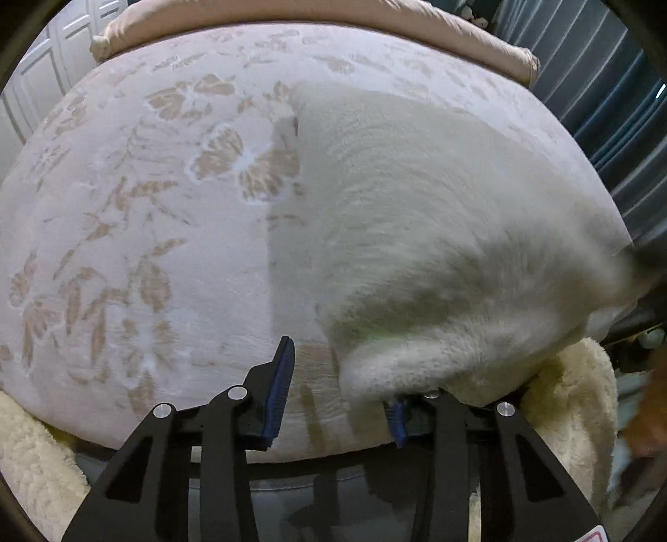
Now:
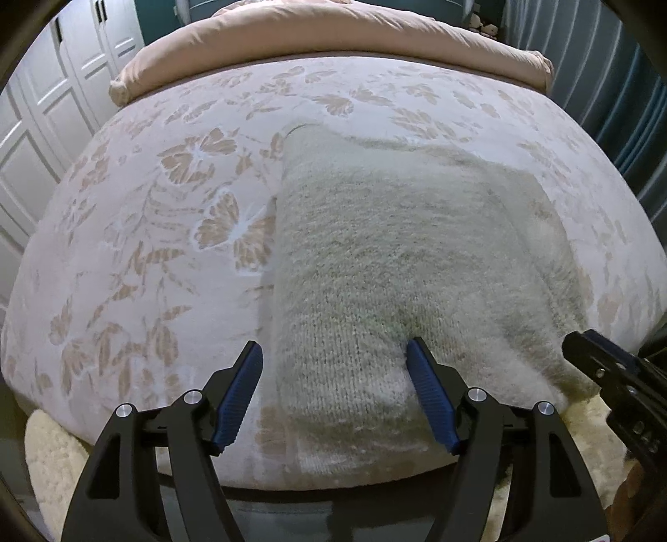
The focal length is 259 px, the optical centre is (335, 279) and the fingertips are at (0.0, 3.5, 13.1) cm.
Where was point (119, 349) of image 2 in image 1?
[92, 298]
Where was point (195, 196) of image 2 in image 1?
[191, 131]
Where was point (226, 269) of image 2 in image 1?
[231, 198]
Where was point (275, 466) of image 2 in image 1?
[296, 429]
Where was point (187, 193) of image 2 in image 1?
[181, 128]
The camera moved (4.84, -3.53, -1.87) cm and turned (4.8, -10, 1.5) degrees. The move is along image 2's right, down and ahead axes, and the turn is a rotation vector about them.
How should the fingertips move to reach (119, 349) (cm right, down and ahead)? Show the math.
Match in image 1: (92, 298)
Lens distortion: too large to triangulate
Estimated depth ≈ 17.0 cm
Right of the camera ≈ -20.1 cm
Down from the camera ≈ 6.5 cm
Offset = (right, down, depth) - fingertips = (-20.1, 6.5, 17.0) - (0.0, 3.5, 13.1) = (-20.1, 3.0, 3.9) cm
Between the fingers? no
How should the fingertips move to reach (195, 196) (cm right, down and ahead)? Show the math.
Match in image 1: (191, 131)
Lens distortion: too large to triangulate
Estimated depth ≈ 26.1 cm
Right of the camera ≈ -16.5 cm
Down from the camera ≈ -9.8 cm
Offset = (right, down, depth) - fingertips = (-16.5, -9.8, 26.1) - (0.0, 3.5, 13.1) = (-16.5, -13.3, 13.0) cm
Between the fingers? no
